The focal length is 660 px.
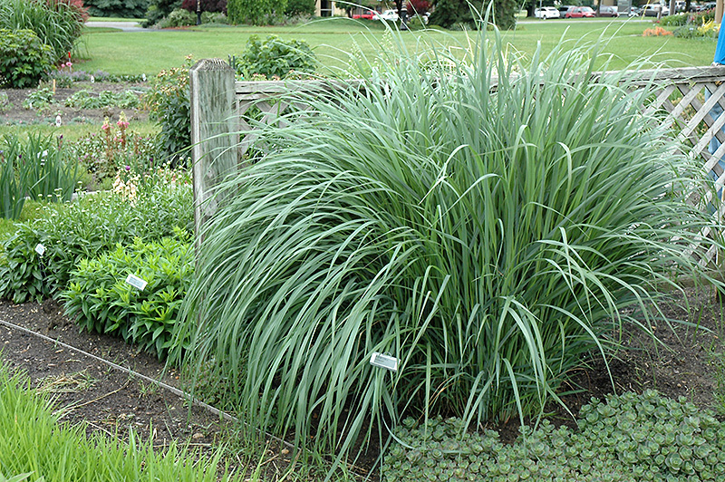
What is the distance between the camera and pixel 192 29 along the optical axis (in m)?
33.2

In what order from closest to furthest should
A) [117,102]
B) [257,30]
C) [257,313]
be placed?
[257,313], [117,102], [257,30]

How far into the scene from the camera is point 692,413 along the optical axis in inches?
97.7

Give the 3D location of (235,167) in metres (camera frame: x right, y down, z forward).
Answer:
(-0.62, -0.36, 3.20)

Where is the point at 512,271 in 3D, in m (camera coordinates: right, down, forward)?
(0.52, 0.10, 2.26)

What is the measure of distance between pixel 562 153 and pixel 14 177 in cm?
430

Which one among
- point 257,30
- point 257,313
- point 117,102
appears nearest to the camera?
point 257,313

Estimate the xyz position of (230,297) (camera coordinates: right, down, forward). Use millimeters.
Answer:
(-479, 206, 2389)

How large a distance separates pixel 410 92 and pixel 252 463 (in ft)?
5.38

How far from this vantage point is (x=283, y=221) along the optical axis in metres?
2.42

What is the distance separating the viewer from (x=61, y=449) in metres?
2.19

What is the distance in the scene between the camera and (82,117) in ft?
32.0

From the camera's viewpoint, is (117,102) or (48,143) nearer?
(48,143)

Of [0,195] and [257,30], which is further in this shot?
[257,30]

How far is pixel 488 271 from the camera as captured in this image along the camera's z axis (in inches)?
89.7

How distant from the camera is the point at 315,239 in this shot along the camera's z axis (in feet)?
8.07

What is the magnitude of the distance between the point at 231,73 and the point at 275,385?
150 centimetres

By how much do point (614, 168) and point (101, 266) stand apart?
8.52ft

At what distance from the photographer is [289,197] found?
262 cm

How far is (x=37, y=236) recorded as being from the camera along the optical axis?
13.3 feet

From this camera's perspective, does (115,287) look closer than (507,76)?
No

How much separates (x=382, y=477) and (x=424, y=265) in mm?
794

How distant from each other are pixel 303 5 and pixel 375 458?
3906cm
